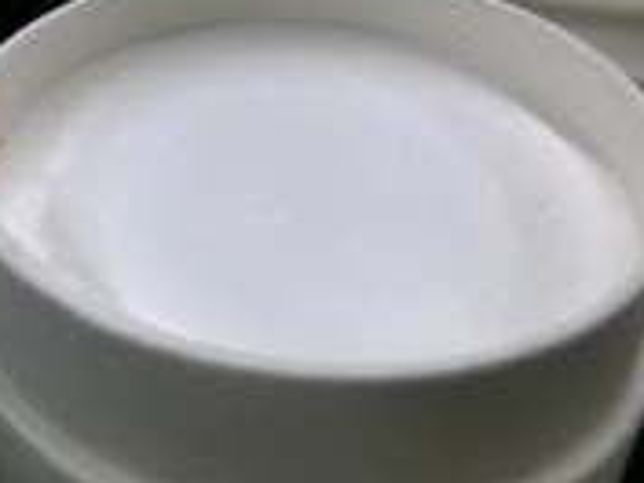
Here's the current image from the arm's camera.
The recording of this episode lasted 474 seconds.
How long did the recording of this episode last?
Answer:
474 seconds
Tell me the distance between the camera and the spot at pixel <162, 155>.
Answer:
7.7 centimetres
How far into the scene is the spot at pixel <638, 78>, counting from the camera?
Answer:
13.7 centimetres
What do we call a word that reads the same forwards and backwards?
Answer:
A word that reads the same in both directions is called a palindrome.
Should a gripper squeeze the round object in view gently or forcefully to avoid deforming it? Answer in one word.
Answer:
Gently
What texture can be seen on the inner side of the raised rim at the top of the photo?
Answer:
It has fine, closely spaced ridges or lines.
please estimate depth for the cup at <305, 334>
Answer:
6.4 centimetres
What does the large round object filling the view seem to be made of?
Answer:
It seems to be made of plastic.
